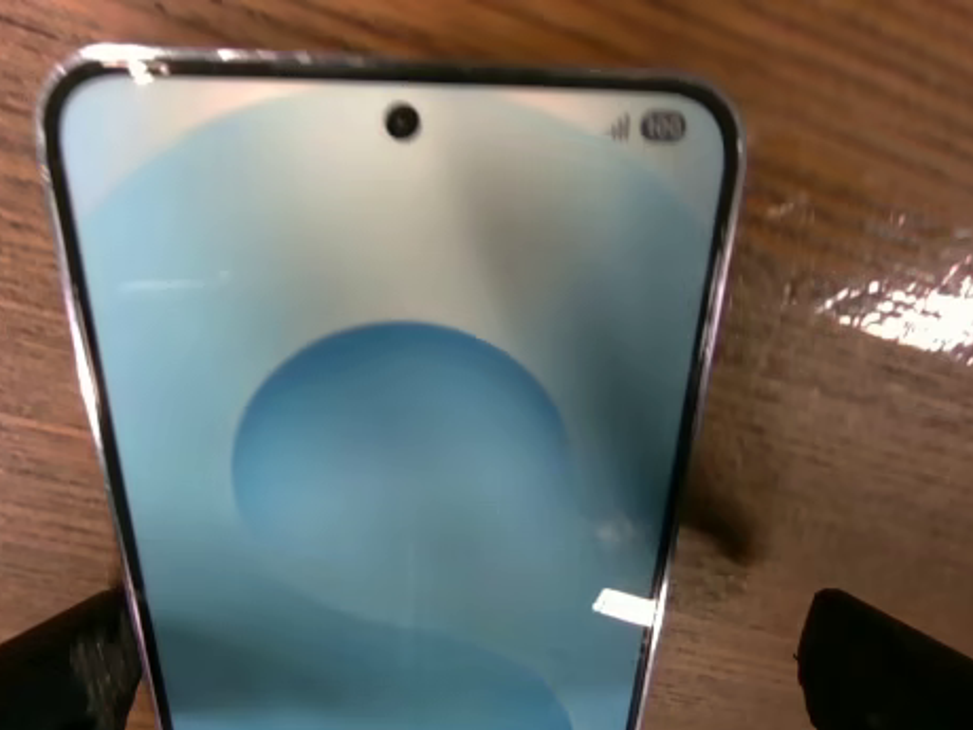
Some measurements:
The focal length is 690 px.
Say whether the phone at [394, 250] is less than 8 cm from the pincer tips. Yes
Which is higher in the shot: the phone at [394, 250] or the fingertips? The phone at [394, 250]
